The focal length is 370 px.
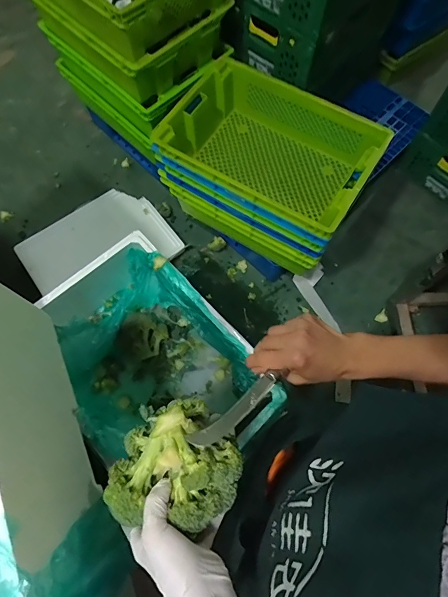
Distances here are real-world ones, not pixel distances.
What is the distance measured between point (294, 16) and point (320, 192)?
0.481m

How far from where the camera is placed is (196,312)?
2.989 feet

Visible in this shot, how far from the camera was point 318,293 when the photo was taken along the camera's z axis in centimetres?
139.0

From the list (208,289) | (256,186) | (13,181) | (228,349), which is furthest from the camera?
(13,181)

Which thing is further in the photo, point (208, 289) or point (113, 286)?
point (208, 289)

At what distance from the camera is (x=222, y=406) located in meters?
0.992

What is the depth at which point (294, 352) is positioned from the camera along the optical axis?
1.274 feet

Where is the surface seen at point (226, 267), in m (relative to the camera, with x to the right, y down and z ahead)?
(0.009, -0.120, 1.407)

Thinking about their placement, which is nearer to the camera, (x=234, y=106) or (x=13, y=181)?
(x=234, y=106)

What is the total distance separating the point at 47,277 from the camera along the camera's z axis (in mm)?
1373

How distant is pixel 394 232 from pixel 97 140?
128.2 centimetres

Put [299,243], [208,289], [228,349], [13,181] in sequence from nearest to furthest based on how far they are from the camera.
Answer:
[228,349] < [299,243] < [208,289] < [13,181]

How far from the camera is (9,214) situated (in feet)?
4.877

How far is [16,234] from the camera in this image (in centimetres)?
143.5

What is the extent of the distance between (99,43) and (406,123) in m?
1.095

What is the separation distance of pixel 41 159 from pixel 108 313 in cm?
93.9

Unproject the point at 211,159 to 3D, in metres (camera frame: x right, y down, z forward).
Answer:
(-0.040, -0.454, 1.205)

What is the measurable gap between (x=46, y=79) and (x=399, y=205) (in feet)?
5.538

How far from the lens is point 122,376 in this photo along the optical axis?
3.378 ft

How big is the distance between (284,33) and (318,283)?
0.811m

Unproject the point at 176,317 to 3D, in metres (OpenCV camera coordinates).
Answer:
(-0.140, 0.057, 1.082)

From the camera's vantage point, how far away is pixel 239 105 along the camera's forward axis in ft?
4.032

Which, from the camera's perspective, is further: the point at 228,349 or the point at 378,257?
the point at 378,257
